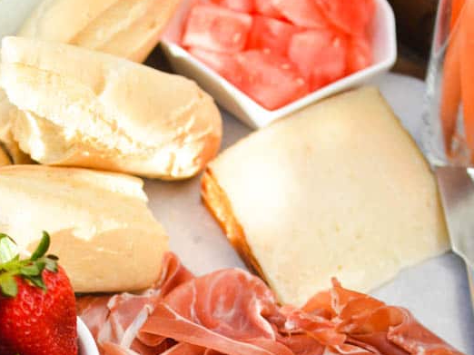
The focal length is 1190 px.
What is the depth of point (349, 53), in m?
0.581
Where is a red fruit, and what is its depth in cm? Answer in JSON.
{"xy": [35, 312], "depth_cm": 41.2}
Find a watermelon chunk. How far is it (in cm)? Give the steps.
Position in the image: (269, 79)
Opposite edges: (235, 58), (304, 95)
Size in the image = sqrt((304 - 235)^2 + (95 - 58)^2) = 78 px
Physical size: about 3.7 cm
Distance from the camera = focal length * physical size / size in the image = 1190 * 3.7 / 78 = 56.4 cm
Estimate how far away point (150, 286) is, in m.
0.535
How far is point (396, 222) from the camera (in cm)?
55.4
